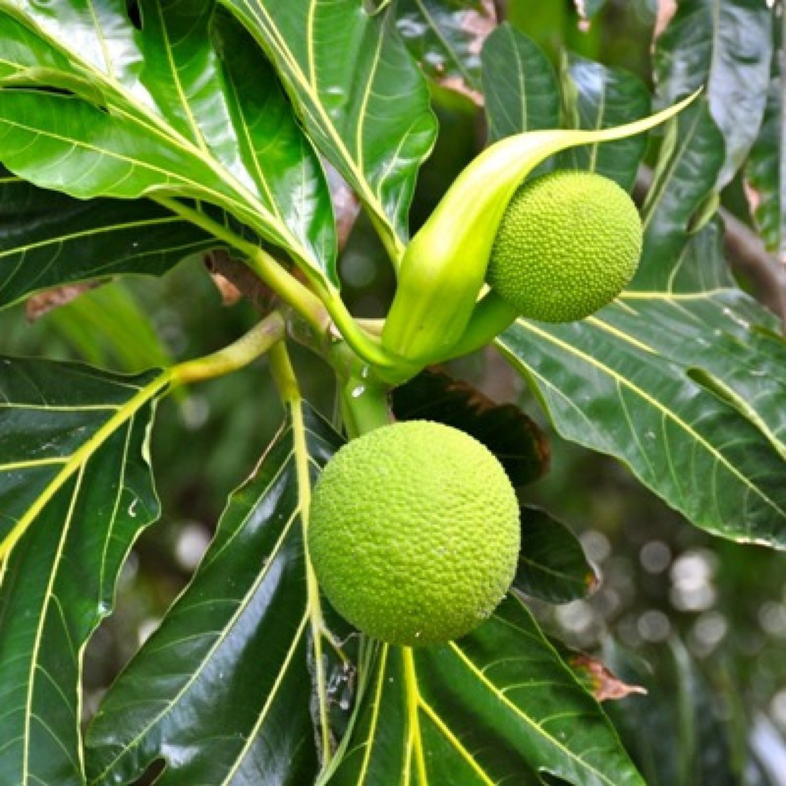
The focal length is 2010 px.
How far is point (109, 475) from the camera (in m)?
1.029
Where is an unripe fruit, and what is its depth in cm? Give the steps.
Location: (413, 532)
Endpoints: (410, 421), (419, 644)
Apparent span = sqrt((419 - 410)**2 + (644 - 421)**2) = 223 px
Physical span ~ 9.8 cm
Depth = focal length * physical span / apparent span = 2010 * 9.8 / 223 = 88.3 cm
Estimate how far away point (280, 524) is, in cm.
105.5
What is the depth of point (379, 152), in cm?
103.9
